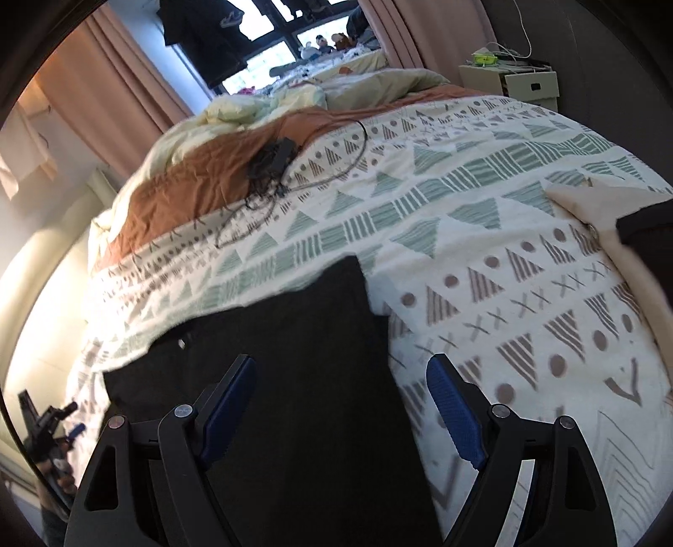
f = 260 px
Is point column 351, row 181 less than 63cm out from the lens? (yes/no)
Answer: Yes.
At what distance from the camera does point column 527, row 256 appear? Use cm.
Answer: 20.1
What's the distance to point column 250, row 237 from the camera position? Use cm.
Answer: 51.5
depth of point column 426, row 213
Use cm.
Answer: 30.9
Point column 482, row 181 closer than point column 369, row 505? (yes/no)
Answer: No.
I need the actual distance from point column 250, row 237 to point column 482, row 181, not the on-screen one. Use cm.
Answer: 44.1
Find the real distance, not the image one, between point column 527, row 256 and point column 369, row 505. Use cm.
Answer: 25.0
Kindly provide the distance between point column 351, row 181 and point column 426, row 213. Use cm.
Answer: 19.7
